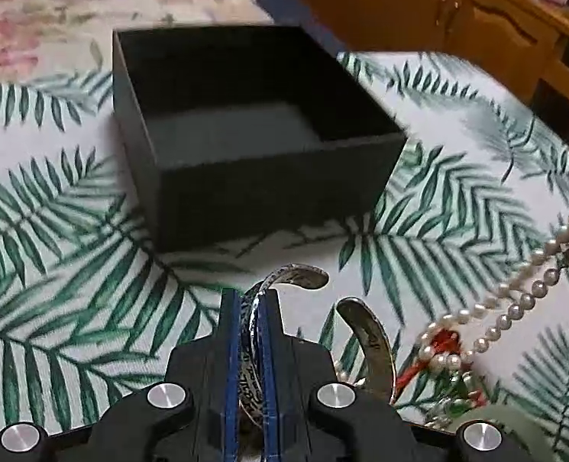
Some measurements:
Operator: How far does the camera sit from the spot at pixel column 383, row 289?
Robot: 23.4 centimetres from the camera.
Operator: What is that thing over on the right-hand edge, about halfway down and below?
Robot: It is a string of pale, pearl-like beads.
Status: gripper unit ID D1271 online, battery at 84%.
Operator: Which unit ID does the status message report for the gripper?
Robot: The gripper's unit ID is D1271.
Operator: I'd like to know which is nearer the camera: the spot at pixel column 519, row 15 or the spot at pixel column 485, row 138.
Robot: The spot at pixel column 485, row 138, it seems.
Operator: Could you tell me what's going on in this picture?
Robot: A dark gripper is positioned at a curved silvery metal band on a leaf-patterned cloth, with an open black box behind it and strings of pearl-like beads to the right.
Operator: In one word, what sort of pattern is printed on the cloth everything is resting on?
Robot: Leaves
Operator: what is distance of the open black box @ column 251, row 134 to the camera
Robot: It's 29.7 centimetres away.
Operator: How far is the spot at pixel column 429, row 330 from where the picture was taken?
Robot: Somewhere near 22.2 centimetres.
